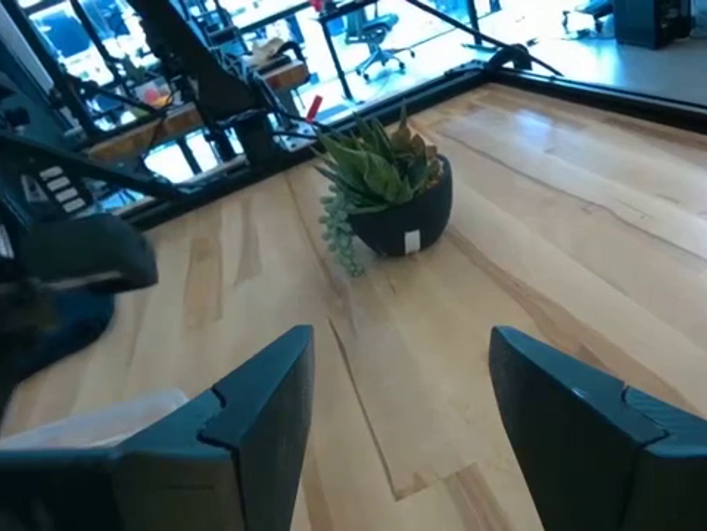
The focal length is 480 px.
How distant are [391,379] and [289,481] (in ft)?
0.73

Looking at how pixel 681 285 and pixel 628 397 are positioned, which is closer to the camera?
pixel 628 397

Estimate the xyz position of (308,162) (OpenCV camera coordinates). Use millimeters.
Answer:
(-66, -152, 713)

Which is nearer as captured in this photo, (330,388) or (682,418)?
(682,418)

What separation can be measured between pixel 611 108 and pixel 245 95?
1.468 ft

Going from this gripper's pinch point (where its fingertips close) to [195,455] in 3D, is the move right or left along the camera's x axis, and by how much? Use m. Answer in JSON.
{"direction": "left", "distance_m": 0.031}

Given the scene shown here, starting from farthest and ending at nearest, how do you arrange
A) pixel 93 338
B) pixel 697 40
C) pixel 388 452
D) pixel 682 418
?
pixel 697 40
pixel 93 338
pixel 388 452
pixel 682 418

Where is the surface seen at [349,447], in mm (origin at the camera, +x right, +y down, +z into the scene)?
(-2, 103, 269)

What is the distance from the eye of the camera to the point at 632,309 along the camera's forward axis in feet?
0.92

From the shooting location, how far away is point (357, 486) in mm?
248

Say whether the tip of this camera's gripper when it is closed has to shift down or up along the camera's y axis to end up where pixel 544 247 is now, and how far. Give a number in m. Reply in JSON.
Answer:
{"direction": "up", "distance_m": 0.033}

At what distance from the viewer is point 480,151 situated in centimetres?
53.8

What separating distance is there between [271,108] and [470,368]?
1.693ft

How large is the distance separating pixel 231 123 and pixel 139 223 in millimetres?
202

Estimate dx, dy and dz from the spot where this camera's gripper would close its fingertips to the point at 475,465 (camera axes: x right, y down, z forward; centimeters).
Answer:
(4.6, 8.0, 12.6)

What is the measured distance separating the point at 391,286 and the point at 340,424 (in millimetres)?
130

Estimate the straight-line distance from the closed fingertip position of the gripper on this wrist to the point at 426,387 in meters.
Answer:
0.19

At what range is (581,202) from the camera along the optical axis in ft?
1.27

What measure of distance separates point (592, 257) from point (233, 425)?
0.32 m

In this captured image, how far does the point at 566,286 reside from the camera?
0.31 meters

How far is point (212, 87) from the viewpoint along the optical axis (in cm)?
61.8

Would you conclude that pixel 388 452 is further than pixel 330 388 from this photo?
No

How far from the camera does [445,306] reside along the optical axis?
13.42 inches

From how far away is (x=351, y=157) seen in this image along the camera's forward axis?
13.88 inches

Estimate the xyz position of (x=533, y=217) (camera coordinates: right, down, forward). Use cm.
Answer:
(15.1, -4.0, 39.4)

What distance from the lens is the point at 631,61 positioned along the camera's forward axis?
3222 millimetres

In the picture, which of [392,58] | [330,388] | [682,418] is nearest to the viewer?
[682,418]
